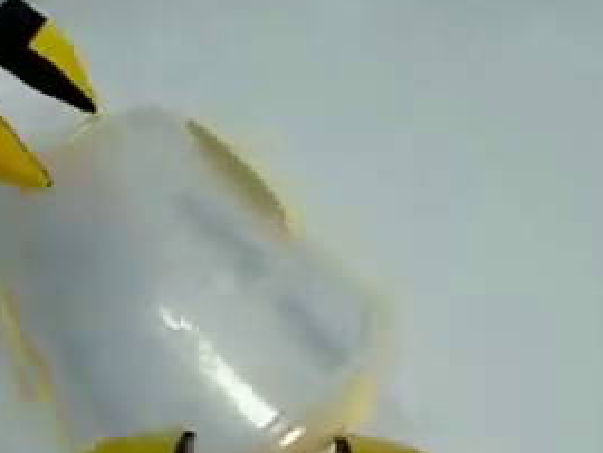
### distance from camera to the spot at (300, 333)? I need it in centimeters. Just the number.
20.9

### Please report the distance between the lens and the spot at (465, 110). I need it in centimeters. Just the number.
30.7

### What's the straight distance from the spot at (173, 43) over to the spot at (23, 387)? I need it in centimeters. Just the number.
30.2

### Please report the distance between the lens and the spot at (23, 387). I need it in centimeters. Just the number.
20.9

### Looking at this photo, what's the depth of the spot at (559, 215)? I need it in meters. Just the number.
0.253

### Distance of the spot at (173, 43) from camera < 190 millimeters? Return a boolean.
False

